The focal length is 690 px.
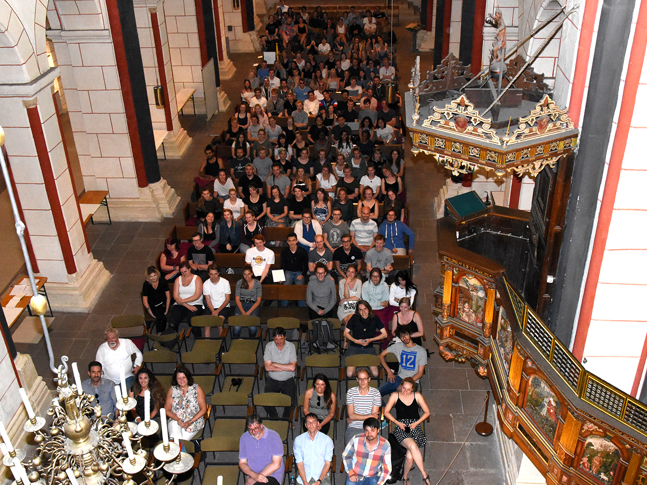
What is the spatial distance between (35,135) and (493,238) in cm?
617

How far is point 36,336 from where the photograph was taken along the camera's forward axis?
1019 centimetres

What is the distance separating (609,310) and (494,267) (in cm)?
106

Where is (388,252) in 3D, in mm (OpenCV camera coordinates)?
(915, 139, 9702)

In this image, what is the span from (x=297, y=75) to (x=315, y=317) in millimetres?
8879

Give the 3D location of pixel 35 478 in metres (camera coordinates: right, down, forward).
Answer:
(-1.41, 1.16, 3.41)

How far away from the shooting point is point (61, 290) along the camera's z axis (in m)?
10.6

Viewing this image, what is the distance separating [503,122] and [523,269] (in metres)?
1.98

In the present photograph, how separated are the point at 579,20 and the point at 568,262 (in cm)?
207

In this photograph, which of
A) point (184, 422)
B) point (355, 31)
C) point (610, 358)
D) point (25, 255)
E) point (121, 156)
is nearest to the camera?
point (25, 255)

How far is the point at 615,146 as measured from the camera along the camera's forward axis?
18.1 feet

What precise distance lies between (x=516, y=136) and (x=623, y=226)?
1165 millimetres

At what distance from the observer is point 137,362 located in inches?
332

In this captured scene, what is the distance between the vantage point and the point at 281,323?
913cm

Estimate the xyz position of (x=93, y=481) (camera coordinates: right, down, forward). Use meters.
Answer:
(-1.16, 1.20, 3.51)

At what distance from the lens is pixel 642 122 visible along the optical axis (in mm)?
5354

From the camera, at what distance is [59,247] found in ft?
33.7

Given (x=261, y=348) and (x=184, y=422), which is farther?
(x=261, y=348)

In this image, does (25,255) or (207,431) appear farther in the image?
(207,431)

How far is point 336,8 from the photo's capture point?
94.8 feet

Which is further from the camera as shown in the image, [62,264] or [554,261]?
[62,264]

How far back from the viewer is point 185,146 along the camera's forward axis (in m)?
16.1

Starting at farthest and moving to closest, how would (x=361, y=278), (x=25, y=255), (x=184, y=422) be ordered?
(x=361, y=278) → (x=184, y=422) → (x=25, y=255)
